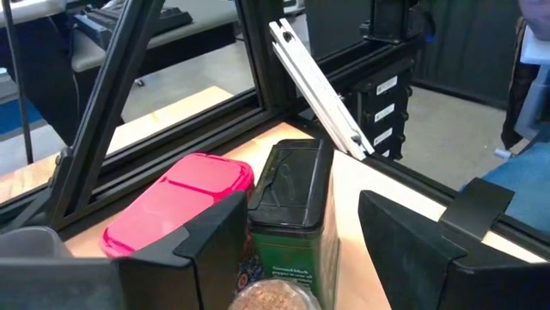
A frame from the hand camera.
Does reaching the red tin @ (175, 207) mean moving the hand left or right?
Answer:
left
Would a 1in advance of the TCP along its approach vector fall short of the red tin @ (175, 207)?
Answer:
No.
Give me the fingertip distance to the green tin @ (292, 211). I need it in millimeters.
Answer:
5
